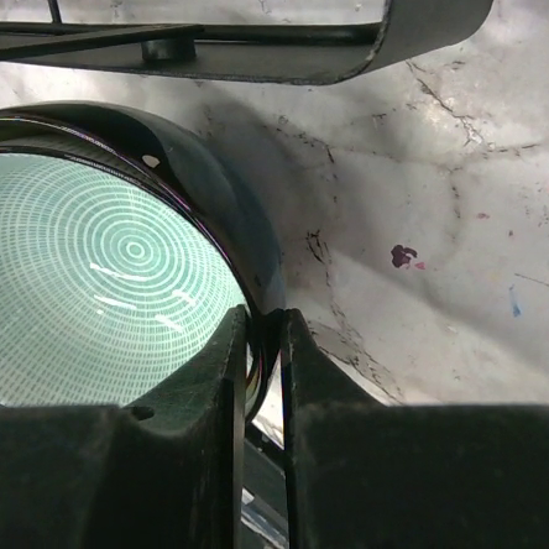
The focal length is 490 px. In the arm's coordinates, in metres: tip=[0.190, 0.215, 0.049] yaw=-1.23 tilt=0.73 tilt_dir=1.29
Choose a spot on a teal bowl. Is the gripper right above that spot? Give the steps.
Teal bowl: at (77, 277)
Going straight down, the gripper lands at: (338, 268)
Error right in the picture ≈ -0.090 m
Error up in the picture ≈ -0.008 m
Picture right, in the arm's axes = (cos(yaw), sin(yaw)) = (cos(-1.23), sin(-1.23)) = (0.334, -0.942)
Picture up, in the arm's axes = (-sin(yaw), cos(yaw)) = (0.942, 0.334)
Move = error right × picture right + error up × picture up = -0.090 × (0.334, -0.942) + (-0.008) × (0.942, 0.334) = (-0.038, 0.082) m
Goal = tip + move = (0.190, 0.215) + (-0.038, 0.082) = (0.152, 0.297) m
Length of the move = √((-0.038)² + 0.082²) = 0.090 m
Lined up (within 0.02 m)? 0.090 ≥ 0.02, so no
